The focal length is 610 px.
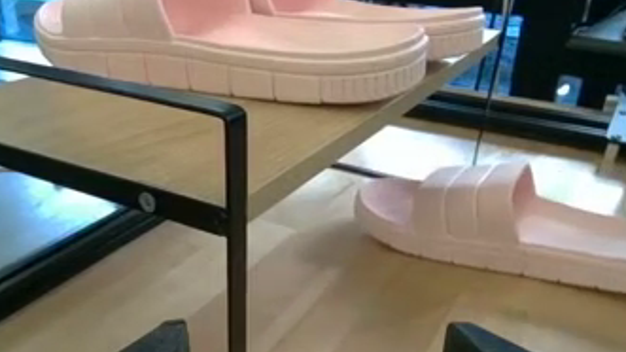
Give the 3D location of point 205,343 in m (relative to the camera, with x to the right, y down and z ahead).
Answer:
(-0.065, 0.100, 0.353)

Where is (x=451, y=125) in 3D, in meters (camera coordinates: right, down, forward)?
(0.161, -0.057, 0.750)

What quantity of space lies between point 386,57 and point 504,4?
73.7 cm

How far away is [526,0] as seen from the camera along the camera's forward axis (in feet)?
3.168

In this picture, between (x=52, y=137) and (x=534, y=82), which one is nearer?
(x=52, y=137)

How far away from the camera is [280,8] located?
404 mm

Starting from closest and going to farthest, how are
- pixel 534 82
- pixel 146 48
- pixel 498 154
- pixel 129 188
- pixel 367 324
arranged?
pixel 129 188 → pixel 146 48 → pixel 367 324 → pixel 498 154 → pixel 534 82

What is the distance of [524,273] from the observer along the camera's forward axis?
440 mm

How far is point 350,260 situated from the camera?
453mm

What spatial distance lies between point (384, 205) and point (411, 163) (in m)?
0.156

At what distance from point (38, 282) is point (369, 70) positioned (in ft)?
0.861

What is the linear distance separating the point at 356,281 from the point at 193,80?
19.2 centimetres

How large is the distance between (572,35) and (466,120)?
1.001 ft

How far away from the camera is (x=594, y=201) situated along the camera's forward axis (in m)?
0.568

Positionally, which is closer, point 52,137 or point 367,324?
point 52,137

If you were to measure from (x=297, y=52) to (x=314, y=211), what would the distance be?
246mm

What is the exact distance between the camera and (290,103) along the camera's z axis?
301 mm

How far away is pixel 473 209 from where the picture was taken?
0.441m

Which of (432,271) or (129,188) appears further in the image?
(432,271)

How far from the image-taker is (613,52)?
0.921 meters

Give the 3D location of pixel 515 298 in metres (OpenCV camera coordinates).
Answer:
(0.136, 0.083, 0.418)

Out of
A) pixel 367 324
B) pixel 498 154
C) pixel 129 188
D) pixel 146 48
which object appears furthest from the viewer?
pixel 498 154

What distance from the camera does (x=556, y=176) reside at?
2.022 feet
